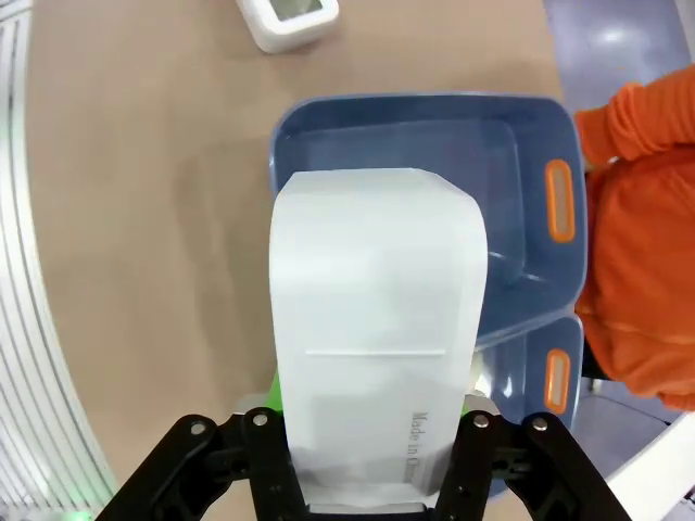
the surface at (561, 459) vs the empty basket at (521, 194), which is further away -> The empty basket at (521, 194).
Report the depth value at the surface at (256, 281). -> 34.6cm.
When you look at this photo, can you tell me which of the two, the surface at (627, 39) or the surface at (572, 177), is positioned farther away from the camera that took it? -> The surface at (627, 39).
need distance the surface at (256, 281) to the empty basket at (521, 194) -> 29.0cm.
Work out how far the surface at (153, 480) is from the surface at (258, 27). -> 32.2cm.
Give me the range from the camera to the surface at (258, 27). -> 27.8cm.
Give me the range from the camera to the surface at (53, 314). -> 29.4cm.
